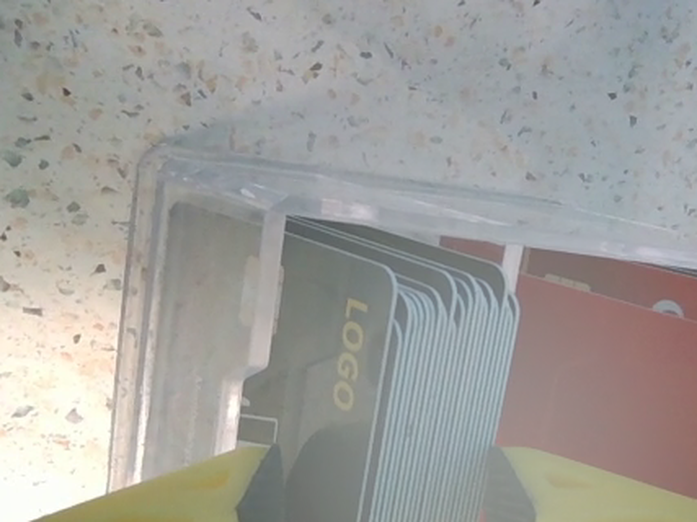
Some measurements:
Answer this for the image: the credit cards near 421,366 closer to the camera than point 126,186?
yes

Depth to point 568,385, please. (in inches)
about 4.0 inches

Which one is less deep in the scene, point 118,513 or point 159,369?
point 118,513

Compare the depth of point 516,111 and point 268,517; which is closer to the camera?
point 268,517

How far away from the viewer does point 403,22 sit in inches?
about 5.1 inches

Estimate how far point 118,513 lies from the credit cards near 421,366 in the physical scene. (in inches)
about 1.5 inches

